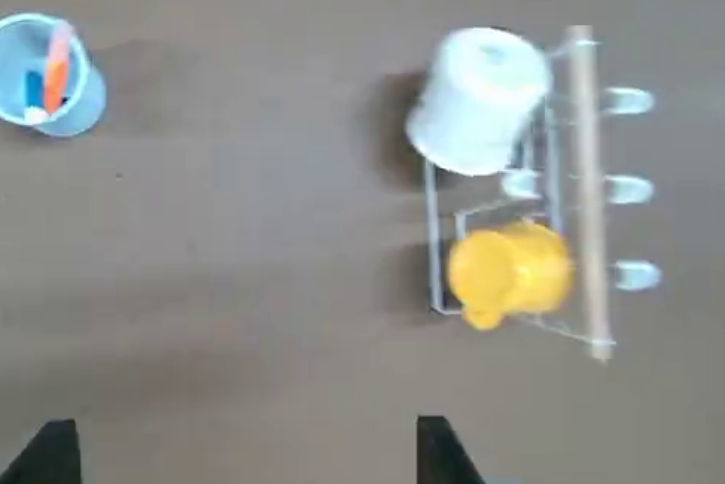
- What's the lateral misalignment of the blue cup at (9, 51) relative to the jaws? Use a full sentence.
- The lateral shift required before the jaws line up with the blue cup at (9, 51) is 0.225 m left.
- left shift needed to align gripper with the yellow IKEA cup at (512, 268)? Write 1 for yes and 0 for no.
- 0
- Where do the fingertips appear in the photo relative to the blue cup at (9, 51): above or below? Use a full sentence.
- The fingertips appear below the blue cup at (9, 51) in the photo.
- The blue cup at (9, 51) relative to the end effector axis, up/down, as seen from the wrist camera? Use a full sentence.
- Aligning the fingers with the blue cup at (9, 51), as seen in the wrist camera, takes a vertical move of 0.157 m up.
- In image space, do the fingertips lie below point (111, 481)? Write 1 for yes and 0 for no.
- 0.
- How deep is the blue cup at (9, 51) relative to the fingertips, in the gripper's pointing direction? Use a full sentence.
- Depth-wise, along the approach, the blue cup at (9, 51) lies in front of the fingers by 0.348 m.
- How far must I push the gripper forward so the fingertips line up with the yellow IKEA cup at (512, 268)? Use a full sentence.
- Counting only the direction the gripper points, the yellow IKEA cup at (512, 268) is ahead of the jaw tips by 0.273 m.
